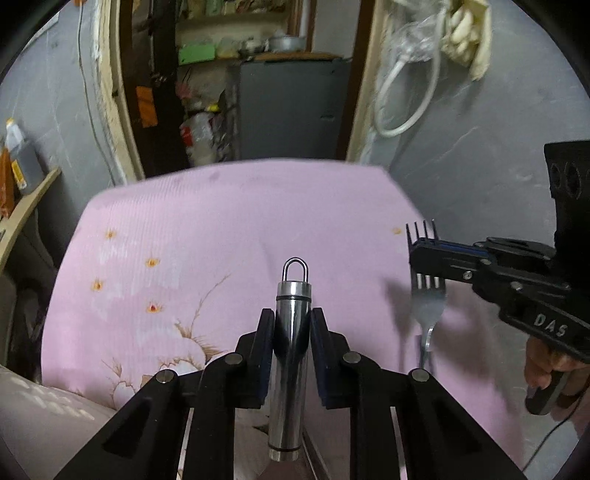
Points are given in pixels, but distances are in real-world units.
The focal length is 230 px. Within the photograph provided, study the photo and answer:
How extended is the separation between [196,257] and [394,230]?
21.4cm

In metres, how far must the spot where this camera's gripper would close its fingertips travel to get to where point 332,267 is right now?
0.087

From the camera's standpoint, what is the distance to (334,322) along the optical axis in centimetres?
17.2

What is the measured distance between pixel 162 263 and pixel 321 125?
96.3 centimetres

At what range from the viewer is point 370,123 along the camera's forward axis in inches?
22.00

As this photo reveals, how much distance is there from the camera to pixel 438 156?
472 millimetres

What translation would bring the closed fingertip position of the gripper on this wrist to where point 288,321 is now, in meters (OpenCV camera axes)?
(-0.002, -0.002, -0.018)

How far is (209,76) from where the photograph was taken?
3.950 ft

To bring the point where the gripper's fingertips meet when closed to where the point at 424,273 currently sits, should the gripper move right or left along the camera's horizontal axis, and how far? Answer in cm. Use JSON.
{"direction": "right", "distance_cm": 8.3}

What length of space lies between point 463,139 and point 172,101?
1.337 meters

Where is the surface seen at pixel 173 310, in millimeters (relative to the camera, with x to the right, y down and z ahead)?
(-96, 43, 163)

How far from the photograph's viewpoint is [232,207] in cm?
23.7

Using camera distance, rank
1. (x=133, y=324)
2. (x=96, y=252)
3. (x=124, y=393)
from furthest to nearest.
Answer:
(x=96, y=252) → (x=133, y=324) → (x=124, y=393)

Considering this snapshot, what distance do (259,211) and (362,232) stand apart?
11.4 cm

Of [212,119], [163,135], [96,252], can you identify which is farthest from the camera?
[212,119]

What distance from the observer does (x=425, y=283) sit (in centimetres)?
13.5

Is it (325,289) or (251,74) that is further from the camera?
(251,74)

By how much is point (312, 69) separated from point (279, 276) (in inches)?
35.84

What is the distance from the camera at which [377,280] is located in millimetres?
201

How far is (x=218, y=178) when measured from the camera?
0.261 m

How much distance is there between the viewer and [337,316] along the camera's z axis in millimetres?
176

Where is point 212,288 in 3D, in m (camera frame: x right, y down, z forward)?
(-0.066, 0.025, 0.179)

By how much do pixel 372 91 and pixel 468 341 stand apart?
64.0cm

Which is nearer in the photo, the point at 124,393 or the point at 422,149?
the point at 124,393

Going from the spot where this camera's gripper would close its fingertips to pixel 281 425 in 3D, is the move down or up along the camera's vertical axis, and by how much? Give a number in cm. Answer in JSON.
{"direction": "down", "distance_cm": 4.6}

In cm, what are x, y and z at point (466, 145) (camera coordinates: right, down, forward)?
(41.8, -26.8, 37.4)
